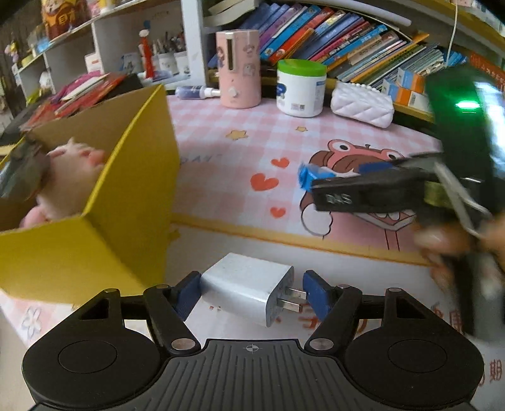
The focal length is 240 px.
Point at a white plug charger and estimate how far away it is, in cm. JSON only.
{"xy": [251, 289], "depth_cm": 12.6}
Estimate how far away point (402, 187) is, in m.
0.121
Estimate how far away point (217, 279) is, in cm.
13.4
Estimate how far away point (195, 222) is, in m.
0.245
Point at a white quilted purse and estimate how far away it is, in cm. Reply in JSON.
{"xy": [360, 101], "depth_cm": 36.5}
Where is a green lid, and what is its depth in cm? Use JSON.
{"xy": [292, 66], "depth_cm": 34.9}
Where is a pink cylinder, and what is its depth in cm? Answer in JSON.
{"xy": [237, 46], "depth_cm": 33.7}
